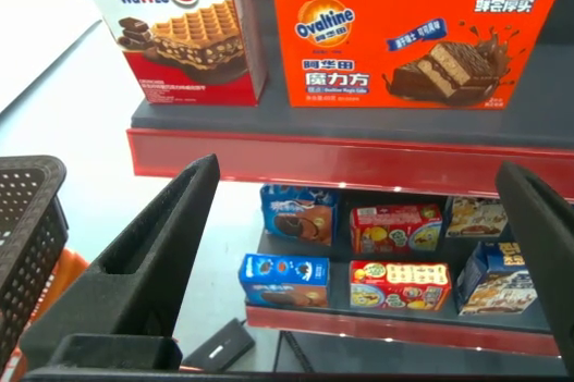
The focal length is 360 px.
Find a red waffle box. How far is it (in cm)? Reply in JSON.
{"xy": [184, 33], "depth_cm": 21.8}
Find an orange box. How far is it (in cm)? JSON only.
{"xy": [427, 49], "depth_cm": 22.5}
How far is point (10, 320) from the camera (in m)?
0.263
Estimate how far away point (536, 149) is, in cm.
23.7
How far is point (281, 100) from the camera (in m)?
0.267
